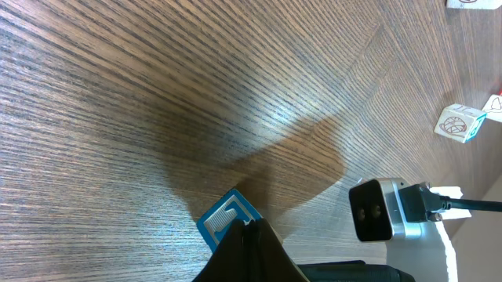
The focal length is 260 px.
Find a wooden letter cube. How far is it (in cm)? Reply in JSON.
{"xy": [460, 118], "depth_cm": 26.1}
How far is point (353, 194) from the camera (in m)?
0.196
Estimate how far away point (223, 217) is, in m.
0.136
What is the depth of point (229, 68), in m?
0.110
